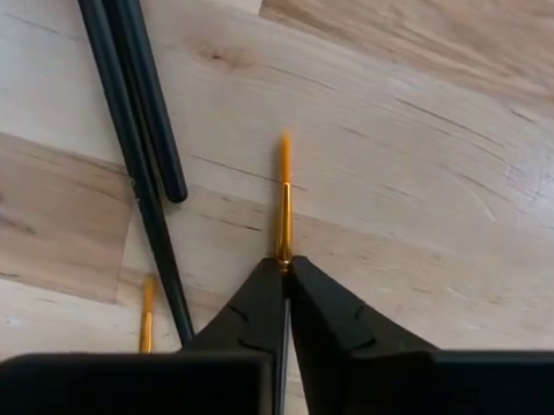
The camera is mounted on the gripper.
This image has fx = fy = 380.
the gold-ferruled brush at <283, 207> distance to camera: 9 cm
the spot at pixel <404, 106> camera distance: 9 cm
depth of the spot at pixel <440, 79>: 9 cm
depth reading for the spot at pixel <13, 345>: 10 cm
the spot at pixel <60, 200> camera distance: 9 cm
